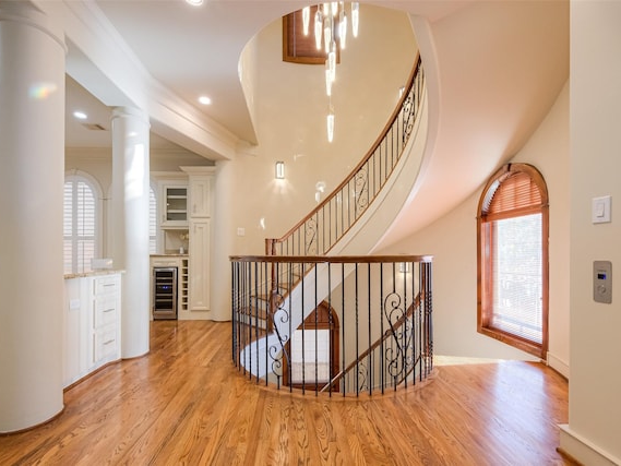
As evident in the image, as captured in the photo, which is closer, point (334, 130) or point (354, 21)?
point (354, 21)

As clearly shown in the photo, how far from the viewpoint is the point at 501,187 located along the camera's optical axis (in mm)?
4409

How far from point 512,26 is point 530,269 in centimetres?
261

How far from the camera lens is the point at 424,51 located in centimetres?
282

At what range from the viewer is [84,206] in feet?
21.5

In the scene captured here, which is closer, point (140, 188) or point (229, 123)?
point (140, 188)

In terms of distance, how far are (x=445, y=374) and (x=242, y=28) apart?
12.0 feet

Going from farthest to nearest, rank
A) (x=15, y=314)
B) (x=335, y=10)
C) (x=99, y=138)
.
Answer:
(x=99, y=138) → (x=335, y=10) → (x=15, y=314)

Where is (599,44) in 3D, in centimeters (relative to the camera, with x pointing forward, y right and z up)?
(176, 145, 95)

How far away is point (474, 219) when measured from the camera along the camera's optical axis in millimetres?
4861

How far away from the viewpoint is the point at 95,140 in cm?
594

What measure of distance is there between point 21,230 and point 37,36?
130 centimetres

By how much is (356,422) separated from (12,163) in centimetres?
282

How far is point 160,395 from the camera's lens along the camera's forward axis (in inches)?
105

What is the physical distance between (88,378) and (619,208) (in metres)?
4.02

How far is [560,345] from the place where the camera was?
3380mm

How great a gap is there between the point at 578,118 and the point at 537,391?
2.23 m

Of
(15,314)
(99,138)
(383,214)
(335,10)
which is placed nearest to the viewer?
(15,314)

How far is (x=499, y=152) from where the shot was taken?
3.91 meters

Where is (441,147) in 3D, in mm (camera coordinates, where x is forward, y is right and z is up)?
(3586, 1362, 889)

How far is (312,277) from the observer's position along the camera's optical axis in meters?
4.72

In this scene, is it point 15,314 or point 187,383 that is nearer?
point 15,314

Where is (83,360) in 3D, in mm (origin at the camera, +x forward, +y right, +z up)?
(2936, -2024, -1137)
